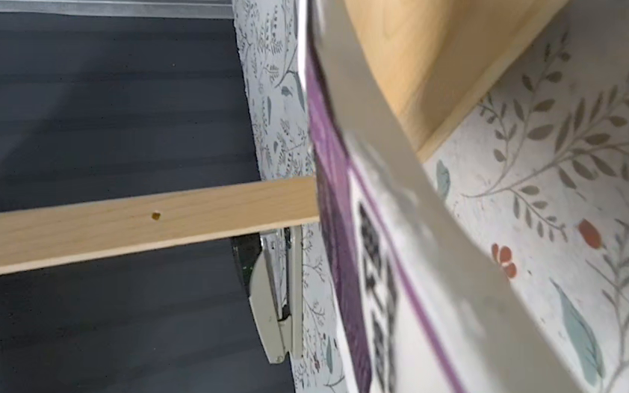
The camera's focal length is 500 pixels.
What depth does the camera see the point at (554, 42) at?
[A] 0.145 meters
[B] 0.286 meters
A

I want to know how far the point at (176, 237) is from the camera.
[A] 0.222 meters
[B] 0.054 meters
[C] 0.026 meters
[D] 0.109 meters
A

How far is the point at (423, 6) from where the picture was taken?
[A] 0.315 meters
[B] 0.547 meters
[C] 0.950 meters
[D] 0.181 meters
D

